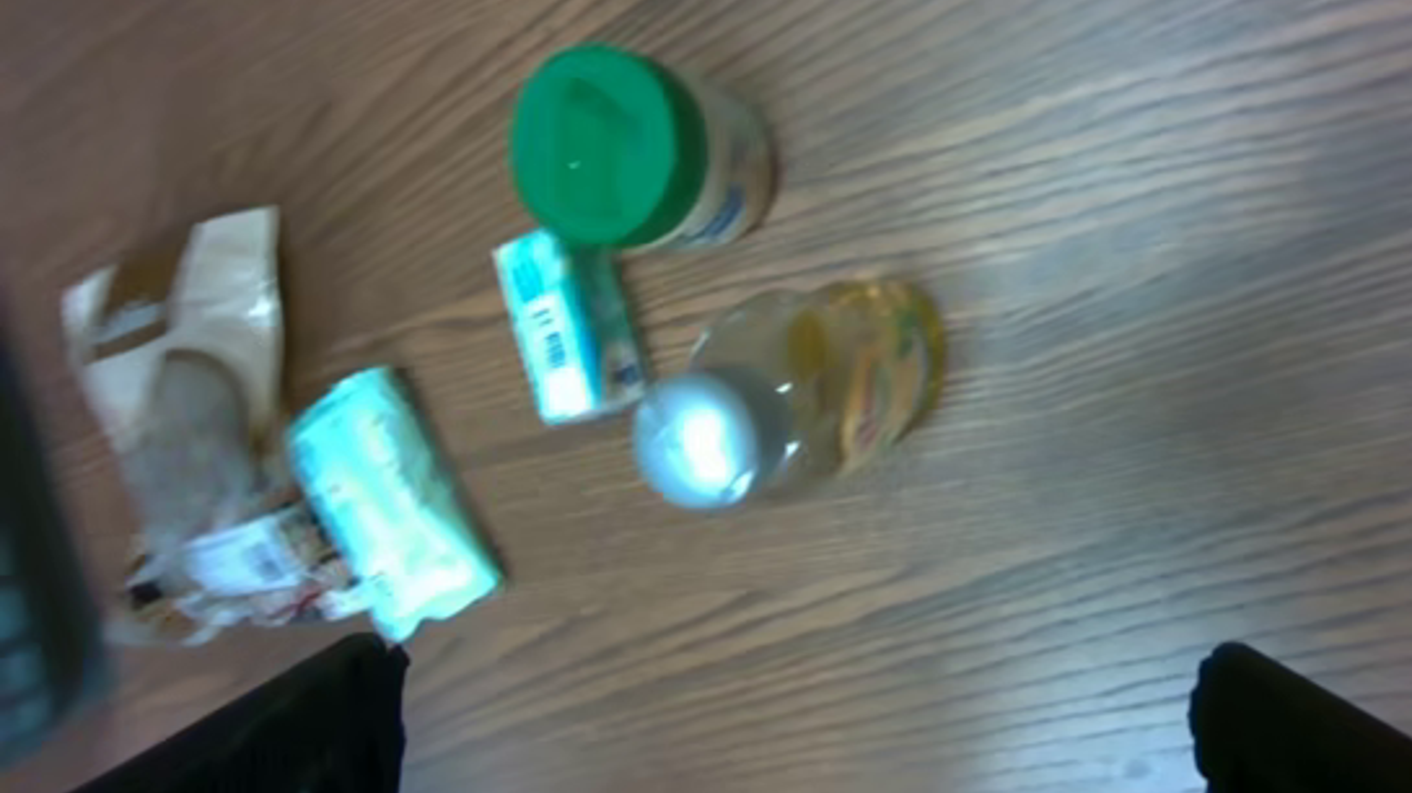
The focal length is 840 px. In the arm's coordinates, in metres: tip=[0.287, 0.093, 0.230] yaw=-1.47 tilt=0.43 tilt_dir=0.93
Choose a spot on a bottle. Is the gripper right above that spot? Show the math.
Bottle: pixel (791, 400)
Where the gripper would land: (1028, 383)
Gap right in the picture ≈ -0.043 m
Gap up in the picture ≈ 0.012 m (measured parallel to the ground, though from here the point appears below the landing spot)
Picture right, in the arm's axes = (cos(yaw), sin(yaw)) = (cos(-1.47), sin(-1.47)) = (0.101, -0.995)
Picture up, in the arm's axes = (-sin(yaw), cos(yaw)) = (0.995, 0.101)
Move = gap right × picture right + gap up × picture up = -0.043 × (0.101, -0.995) + 0.012 × (0.995, 0.101) = (0.008, 0.044) m
Goal = tip + move = (0.287, 0.093) + (0.008, 0.044) = (0.295, 0.137) m
Distance to move = √(0.008² + 0.044²) = 0.045 m
Lined up (within 0.02 m)? 0.045 ≥ 0.02, so no
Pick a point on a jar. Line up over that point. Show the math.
Jar: pixel (625, 151)
Where the gripper would land: (1028, 383)
Gap right in the picture ≈ -0.122 m
Gap up in the picture ≈ 0.081 m
Picture right, in the arm's axes = (cos(yaw), sin(yaw)) = (cos(-1.47), sin(-1.47)) = (0.101, -0.995)
Picture up, in the arm's axes = (-sin(yaw), cos(yaw)) = (0.995, 0.101)
Move = gap right × picture right + gap up × picture up = -0.122 × (0.101, -0.995) + 0.081 × (0.995, 0.101) = (0.068, 0.130) m
Goal = tip + move = (0.287, 0.093) + (0.068, 0.130) = (0.355, 0.223) m
Distance to move = √(0.068² + 0.130²) = 0.147 m
Lined up before the move (within 0.02 m)? 0.147 ≥ 0.02, so no
